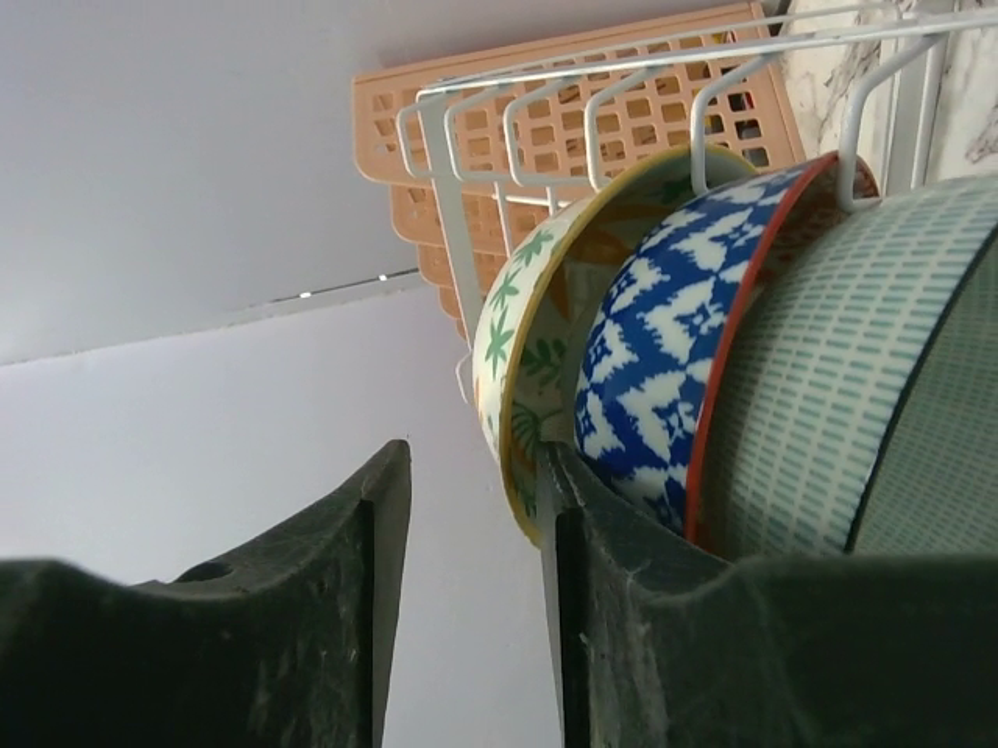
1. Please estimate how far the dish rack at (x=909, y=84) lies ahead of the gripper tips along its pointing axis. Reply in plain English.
Close to 17.0cm.
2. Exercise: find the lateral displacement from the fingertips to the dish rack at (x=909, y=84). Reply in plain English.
Around 17.9cm right.
